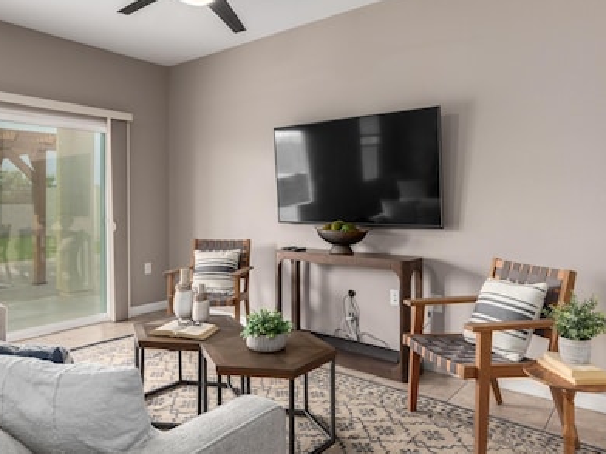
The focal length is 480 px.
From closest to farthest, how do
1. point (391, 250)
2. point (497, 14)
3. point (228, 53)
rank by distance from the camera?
point (497, 14) → point (391, 250) → point (228, 53)

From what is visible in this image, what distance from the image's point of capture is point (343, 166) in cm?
370

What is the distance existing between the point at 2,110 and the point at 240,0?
214cm

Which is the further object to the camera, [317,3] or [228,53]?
[228,53]

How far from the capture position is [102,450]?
3.29ft

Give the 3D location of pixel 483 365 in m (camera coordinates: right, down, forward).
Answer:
(0.80, 0.62, 2.26)

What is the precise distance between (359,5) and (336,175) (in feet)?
4.29

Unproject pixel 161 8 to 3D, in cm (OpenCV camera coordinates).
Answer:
(-108, -167, 352)

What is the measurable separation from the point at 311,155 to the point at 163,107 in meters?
2.10

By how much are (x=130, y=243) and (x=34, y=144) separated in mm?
1308

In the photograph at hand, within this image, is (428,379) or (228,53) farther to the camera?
(228,53)

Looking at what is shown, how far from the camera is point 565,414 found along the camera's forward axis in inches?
81.8

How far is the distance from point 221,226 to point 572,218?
2984mm

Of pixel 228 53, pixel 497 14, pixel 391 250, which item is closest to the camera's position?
pixel 497 14

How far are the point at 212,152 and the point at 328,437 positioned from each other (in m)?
3.09

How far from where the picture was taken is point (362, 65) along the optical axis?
145 inches

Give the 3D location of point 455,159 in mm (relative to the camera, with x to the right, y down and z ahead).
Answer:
(1013, -458, 3271)

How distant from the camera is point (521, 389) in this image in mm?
3124

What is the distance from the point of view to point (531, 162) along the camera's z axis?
2.99 m

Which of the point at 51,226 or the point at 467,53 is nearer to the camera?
the point at 467,53

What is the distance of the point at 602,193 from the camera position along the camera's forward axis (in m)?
2.77

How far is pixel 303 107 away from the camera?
4.02m

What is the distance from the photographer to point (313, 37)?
3931mm
